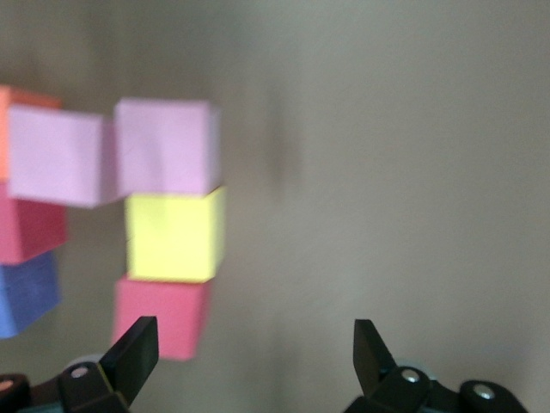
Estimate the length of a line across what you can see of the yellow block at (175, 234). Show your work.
Actual size ≈ 6.5 cm
Edges: (175, 195), (175, 281)
Size in the image = 281 − 195 = 86 px
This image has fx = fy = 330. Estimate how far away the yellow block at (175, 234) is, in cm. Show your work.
Distance = focal length × actual size / size in the image = 330 × 6.5 / 86 = 24.9 cm
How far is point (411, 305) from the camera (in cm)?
31.5
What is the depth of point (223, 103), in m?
0.277
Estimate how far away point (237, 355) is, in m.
0.319
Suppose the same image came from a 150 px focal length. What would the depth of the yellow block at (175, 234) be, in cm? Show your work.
Distance = focal length × actual size / size in the image = 150 × 6.5 / 86 = 11.3 cm
